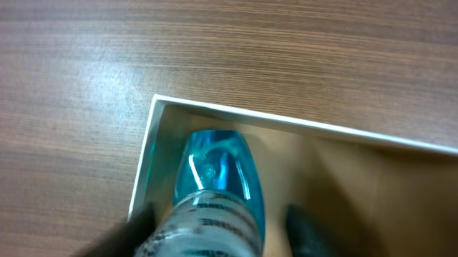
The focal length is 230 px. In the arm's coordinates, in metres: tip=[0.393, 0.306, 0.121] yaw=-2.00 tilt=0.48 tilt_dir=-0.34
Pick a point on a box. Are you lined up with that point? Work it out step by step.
Box: pixel (371, 181)
Spot straight below the gripper: (234, 170)
Error right in the image ≈ 0.129 m
Error up in the image ≈ -0.009 m
Image right, in the arm's axes = (cos(yaw), sin(yaw)) = (cos(-2.00), sin(-2.00)) = (-0.416, -0.909)
Image up, in the arm's axes = (-sin(yaw), cos(yaw)) = (0.909, -0.416)
Move = error right · image right + error up · image up = 0.129 · (-0.416, -0.909) + (-0.009) · (0.909, -0.416) = (-0.062, -0.114) m
Goal = tip + move = (0.393, 0.306) + (-0.062, -0.114) = (0.331, 0.192) m
Length of the move = √((-0.062)² + (-0.114)²) = 0.130 m
Lined up (within 0.02 m)? 0.130 ≥ 0.02, so no
